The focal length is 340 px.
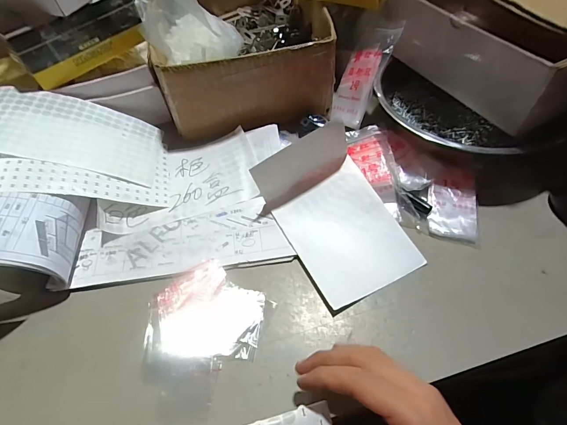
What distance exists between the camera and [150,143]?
1.628 ft

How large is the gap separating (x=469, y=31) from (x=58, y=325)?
0.579 metres

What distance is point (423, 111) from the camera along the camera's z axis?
51.7cm

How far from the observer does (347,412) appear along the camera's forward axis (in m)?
0.290

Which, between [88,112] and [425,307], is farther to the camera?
[88,112]

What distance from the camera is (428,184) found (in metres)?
0.434

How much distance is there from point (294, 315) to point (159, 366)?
14.0cm

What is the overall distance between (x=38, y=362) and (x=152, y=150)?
0.291m

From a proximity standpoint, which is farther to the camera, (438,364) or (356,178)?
(356,178)

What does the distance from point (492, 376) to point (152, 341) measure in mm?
660

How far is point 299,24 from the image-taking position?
2.071 ft

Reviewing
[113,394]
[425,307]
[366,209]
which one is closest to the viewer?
[113,394]

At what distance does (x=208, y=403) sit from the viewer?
310 millimetres

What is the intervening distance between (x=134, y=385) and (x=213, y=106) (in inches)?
14.22

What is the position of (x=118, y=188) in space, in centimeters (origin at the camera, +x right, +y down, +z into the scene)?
(-20.8, -3.1, 42.7)

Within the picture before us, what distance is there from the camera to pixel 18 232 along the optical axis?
1.140 feet

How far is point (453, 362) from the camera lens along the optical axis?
12.76 inches

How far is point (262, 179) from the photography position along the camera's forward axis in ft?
1.301

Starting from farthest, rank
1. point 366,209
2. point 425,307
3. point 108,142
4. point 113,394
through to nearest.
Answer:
1. point 108,142
2. point 366,209
3. point 425,307
4. point 113,394

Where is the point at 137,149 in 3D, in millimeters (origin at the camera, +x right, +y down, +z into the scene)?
(-206, -89, 477)

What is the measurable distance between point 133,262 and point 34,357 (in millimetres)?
127

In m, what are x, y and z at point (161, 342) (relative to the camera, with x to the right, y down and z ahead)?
(-0.121, 0.129, 0.337)
